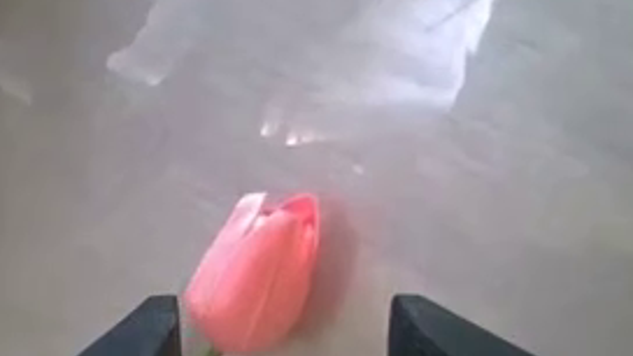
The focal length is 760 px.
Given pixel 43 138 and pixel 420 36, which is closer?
pixel 420 36

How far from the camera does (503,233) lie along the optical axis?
200 mm

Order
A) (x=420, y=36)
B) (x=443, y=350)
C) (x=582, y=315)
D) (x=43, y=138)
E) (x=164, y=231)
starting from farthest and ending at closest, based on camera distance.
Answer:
(x=43, y=138) > (x=164, y=231) > (x=420, y=36) > (x=582, y=315) > (x=443, y=350)

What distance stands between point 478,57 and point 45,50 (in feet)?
0.53

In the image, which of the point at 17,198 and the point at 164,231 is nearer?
the point at 164,231

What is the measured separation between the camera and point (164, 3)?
25.4 centimetres

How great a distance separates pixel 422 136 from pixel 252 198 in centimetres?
5.0

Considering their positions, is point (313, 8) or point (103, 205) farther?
point (103, 205)

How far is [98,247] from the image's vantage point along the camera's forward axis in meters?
0.26

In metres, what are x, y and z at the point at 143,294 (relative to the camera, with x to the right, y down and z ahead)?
(-0.059, 0.040, 0.251)

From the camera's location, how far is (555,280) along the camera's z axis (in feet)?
0.64

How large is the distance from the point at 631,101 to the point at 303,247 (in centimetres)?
8.9

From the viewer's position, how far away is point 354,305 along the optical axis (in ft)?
0.71

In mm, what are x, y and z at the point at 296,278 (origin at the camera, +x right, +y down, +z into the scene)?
(-6, 28, 210)

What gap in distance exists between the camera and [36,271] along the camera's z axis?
274mm

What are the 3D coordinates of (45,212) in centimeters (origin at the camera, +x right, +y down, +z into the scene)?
(-10.2, 1.3, 27.3)

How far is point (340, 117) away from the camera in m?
0.22

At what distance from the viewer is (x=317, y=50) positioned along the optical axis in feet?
0.75

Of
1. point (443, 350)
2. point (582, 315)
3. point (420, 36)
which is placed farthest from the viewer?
point (420, 36)

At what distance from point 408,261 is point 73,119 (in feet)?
0.45

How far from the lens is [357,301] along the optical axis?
217 millimetres

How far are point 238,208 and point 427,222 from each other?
0.172 ft

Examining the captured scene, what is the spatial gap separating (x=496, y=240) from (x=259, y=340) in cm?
6.9
